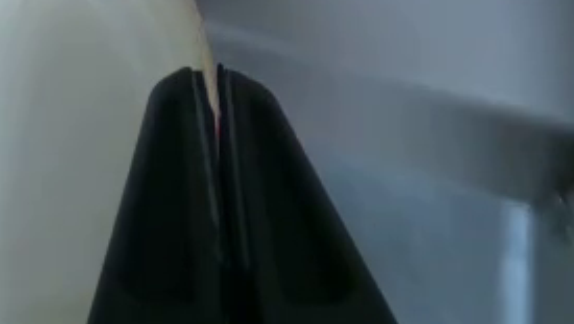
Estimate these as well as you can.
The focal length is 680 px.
In this picture, how far from the camera is the spot at (564, 247) in centimeters? A rough figure will do.
=> 69
Report the depth value at the spot at (456, 128). [centimeters] A rough figure will do.
=> 74
How far back from the lens is the spot at (566, 283) in centimeters? A rough figure will do.
=> 68
How far is the spot at (418, 199) from me, looking through this camera in centimeters? A rough figure will do.
=> 91
Measure the spot at (504, 88) to the spot at (564, 247), straight line. [centimeters] A rough figure will do.
=> 23
Say the depth of the spot at (504, 88). [centimeters] A rough figure will do.
=> 54
Which is closer to where the photo was taken from, the spot at (383, 145) or the spot at (378, 9)?
=> spot at (378, 9)
Could you tell me how far apart the spot at (456, 128) and the spot at (378, 9) really are in centimeters? A rough figure will do.
=> 25
